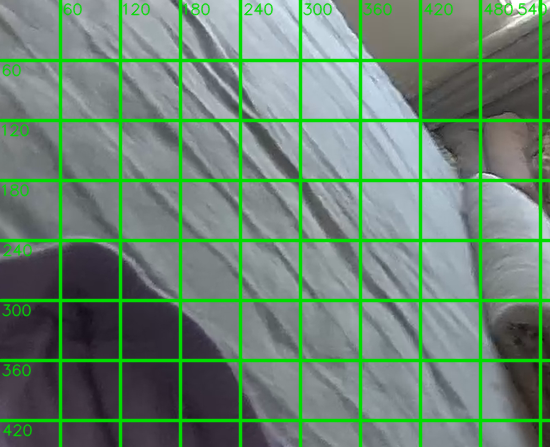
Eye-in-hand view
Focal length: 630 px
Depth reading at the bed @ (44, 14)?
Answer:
0.311 m
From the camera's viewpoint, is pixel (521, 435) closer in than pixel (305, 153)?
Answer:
No
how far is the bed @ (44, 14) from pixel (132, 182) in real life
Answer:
0.111 m
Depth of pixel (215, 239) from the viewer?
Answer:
0.335 m
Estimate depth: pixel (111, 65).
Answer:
0.344 m
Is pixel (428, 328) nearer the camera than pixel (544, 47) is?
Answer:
Yes
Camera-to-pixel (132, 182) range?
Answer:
0.294 m
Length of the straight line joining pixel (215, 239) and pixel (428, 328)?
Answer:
0.338 m
